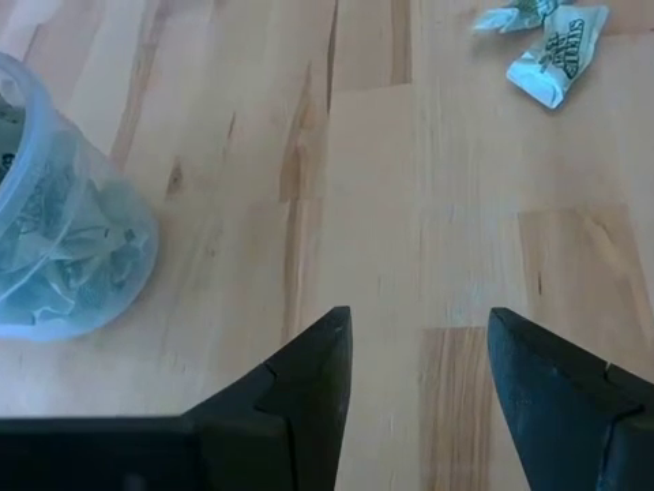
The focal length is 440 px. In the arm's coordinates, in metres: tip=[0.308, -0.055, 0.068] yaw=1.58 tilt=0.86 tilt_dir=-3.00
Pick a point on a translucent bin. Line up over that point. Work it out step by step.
Translucent bin: at (48, 261)
Going straight down, the gripper lands at: (436, 381)
Error right in the image ≈ -0.135 m
Error up in the image ≈ 0.036 m
Image right, in the arm's axes = (cos(yaw), sin(yaw)) = (cos(1.58), sin(1.58)) = (-0.009, 1.000)
Image up, in the arm's axes = (-sin(yaw), cos(yaw)) = (-1.000, -0.009)
Move = error right × image right + error up × image up = -0.135 × (-0.009, 1.000) + 0.036 × (-1.000, -0.009) = (-0.035, -0.135) m
Goal = tip + move = (0.308, -0.055) + (-0.035, -0.135) = (0.273, -0.190) m
Length of the move = √((-0.035)² + (-0.135)²) = 0.139 m
Lined up before the move (within 0.02 m)? 0.139 ≥ 0.02, so no
